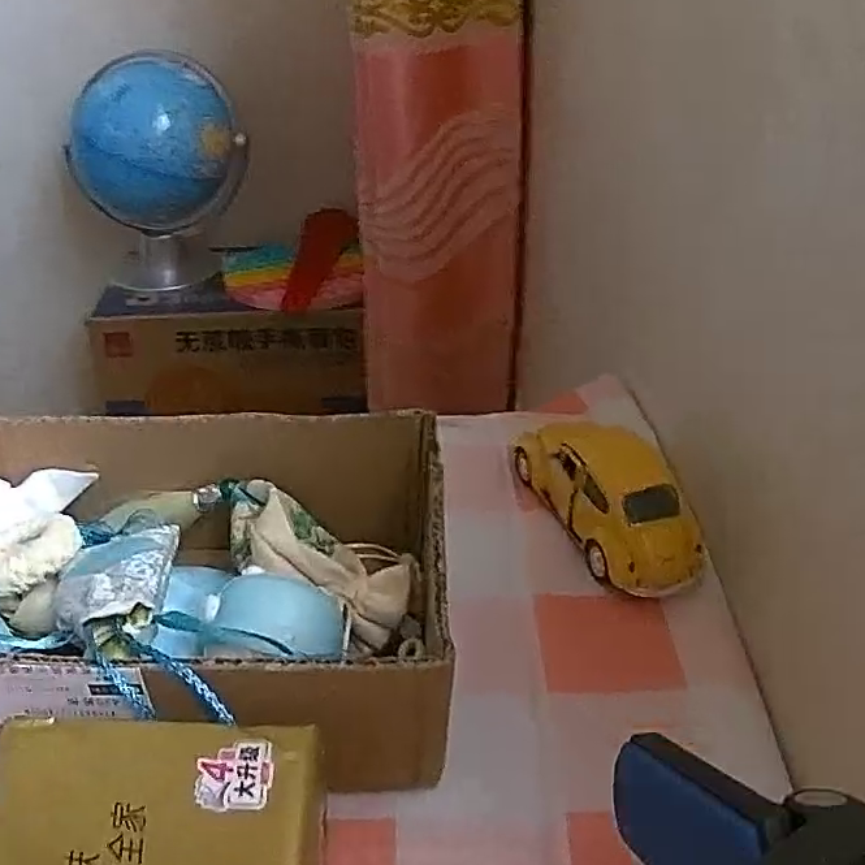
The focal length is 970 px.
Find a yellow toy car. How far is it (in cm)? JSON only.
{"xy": [602, 479], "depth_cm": 39.3}
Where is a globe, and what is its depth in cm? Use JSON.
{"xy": [155, 150], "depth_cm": 101.1}
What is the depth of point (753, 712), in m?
0.331
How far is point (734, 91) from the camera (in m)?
0.344
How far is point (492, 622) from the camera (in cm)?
38.2
